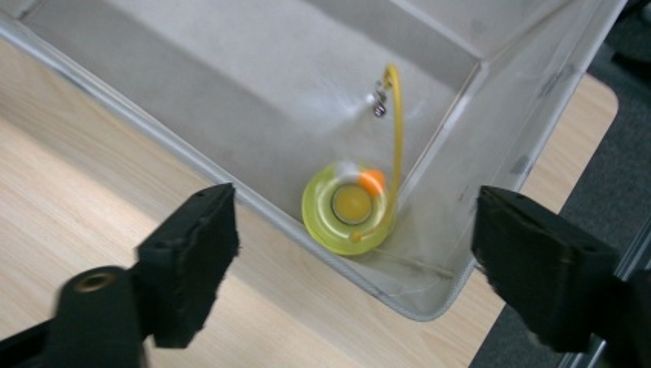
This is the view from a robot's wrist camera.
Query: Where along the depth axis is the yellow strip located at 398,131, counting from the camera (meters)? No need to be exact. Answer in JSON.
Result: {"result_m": 0.36}
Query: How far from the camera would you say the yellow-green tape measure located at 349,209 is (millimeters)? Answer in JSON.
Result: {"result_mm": 327}
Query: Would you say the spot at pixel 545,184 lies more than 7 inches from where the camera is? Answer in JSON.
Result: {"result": true}
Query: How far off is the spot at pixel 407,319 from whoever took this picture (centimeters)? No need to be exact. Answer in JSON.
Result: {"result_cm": 35}
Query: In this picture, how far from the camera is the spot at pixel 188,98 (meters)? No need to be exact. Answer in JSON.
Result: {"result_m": 0.36}
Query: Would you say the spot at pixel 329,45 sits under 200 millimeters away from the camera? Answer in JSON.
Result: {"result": false}
